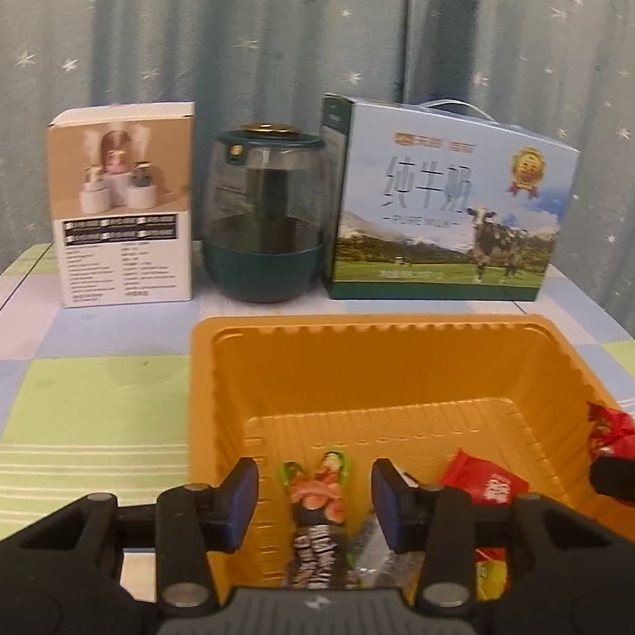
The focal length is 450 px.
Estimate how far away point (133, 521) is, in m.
0.088
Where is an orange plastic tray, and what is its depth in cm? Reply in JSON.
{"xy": [409, 390], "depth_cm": 31.7}
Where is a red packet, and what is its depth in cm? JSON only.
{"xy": [614, 436], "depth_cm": 17.4}
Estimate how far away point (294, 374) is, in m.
0.290
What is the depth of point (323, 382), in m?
0.298
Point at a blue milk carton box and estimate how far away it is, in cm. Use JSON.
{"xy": [446, 205], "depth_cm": 41.4}
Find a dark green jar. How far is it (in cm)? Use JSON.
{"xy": [267, 205], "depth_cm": 37.4}
